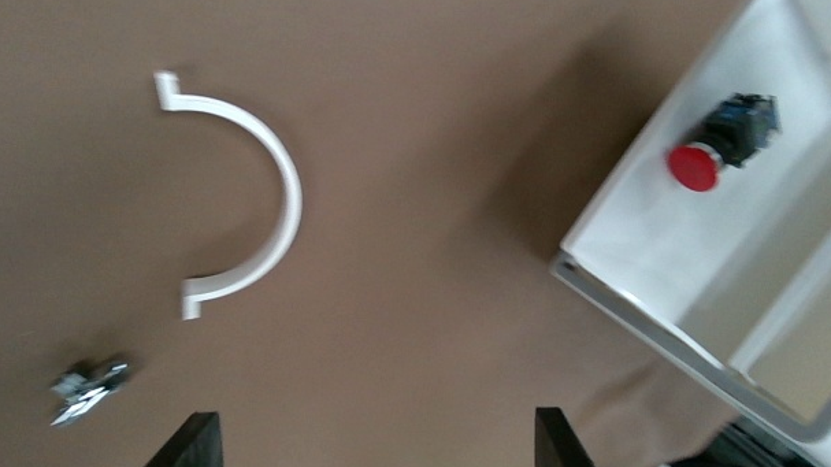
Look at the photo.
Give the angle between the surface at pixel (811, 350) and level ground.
87 degrees
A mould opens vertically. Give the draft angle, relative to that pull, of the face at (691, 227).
80 degrees
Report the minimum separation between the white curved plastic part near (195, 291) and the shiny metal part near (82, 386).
63 mm
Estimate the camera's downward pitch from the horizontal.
58 degrees
